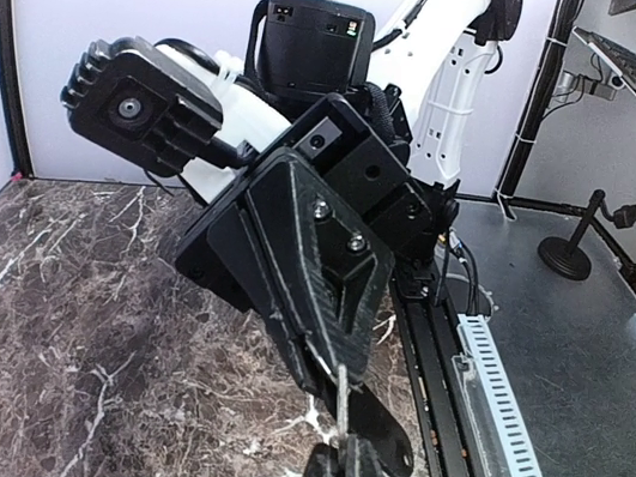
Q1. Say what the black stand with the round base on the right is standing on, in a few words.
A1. a plain dark grey surface

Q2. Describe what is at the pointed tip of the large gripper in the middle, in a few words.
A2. a thin silvery piece, meeting dark gripper tips

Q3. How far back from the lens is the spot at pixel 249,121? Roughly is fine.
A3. 16 cm

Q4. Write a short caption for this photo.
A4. A black and white robot arm reaches its gripper toward the camera over a brown marbled surface.

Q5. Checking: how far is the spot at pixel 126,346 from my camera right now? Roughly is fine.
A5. 42 cm

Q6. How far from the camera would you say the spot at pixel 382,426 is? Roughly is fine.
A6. 12 cm

